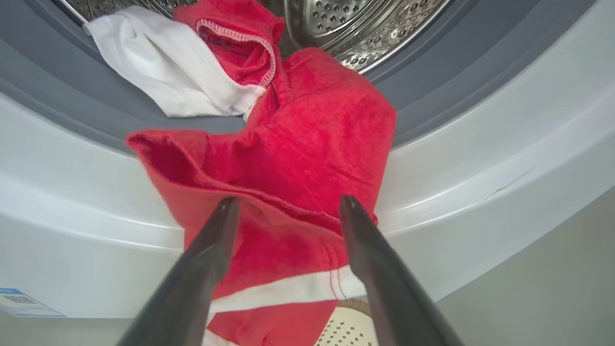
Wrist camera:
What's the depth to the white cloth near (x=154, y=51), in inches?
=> about 7.4 inches
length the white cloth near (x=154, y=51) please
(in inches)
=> about 4.4 inches
